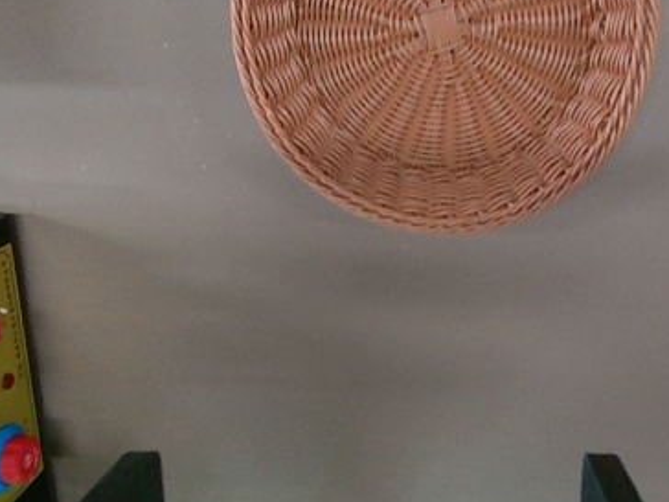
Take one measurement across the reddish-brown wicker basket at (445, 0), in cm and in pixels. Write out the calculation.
Actual size ≈ 29.0 cm
Opposite edges: (232, 10), (658, 10)
Size in the image = 658 - 232 = 426 px
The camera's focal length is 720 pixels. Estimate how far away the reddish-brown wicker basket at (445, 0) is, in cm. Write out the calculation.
Depth = focal length · actual size / size in the image = 720 · 29.0 / 426 = 49.0 cm
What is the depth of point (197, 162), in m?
0.587
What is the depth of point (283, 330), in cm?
63.1
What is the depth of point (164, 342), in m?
0.643
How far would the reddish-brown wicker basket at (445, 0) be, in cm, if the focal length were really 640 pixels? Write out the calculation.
Depth = focal length · actual size / size in the image = 640 · 29.0 / 426 = 43.6 cm
